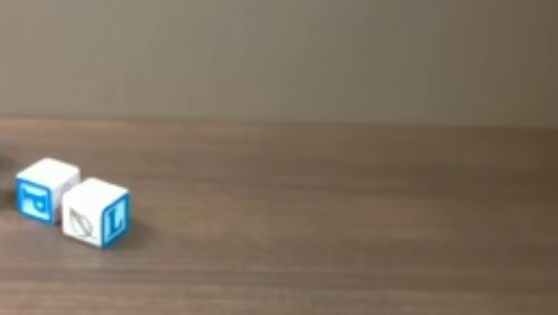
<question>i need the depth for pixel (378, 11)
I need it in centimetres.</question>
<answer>61.4</answer>
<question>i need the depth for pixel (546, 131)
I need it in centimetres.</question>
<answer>69.2</answer>
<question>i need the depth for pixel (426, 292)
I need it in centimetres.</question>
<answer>44.1</answer>
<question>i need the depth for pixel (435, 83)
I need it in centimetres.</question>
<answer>65.6</answer>
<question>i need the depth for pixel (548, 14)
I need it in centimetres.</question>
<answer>64.1</answer>
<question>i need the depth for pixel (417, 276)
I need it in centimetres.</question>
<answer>45.5</answer>
